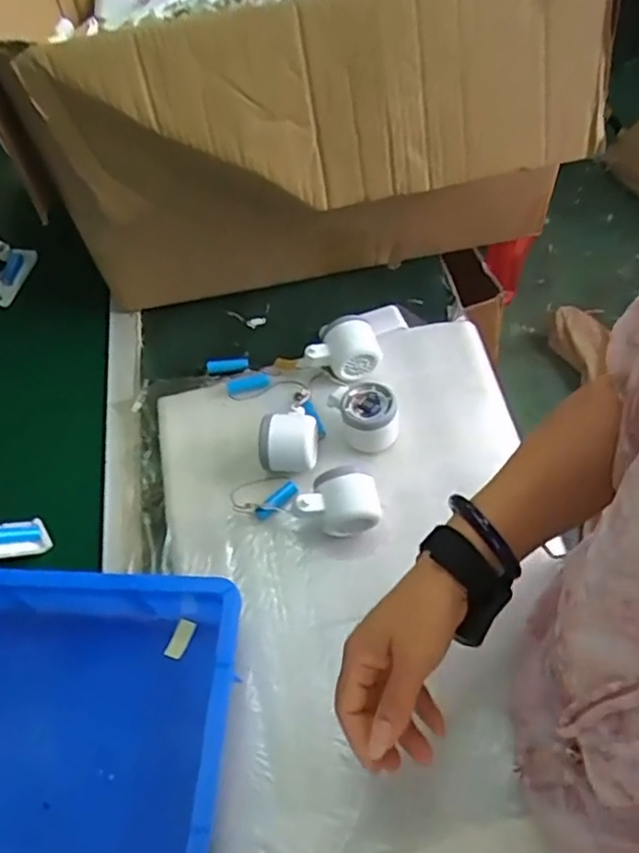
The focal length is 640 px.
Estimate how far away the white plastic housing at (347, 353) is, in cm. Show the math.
Endpoints: (359, 317), (314, 366)
True size ≈ 7.6 cm
Size in the image = √((359 - 314)² + (366 - 317)²) = 67 px
Distance from the camera = focal length · true size / size in the image = 640 · 7.6 / 67 = 72.6 cm
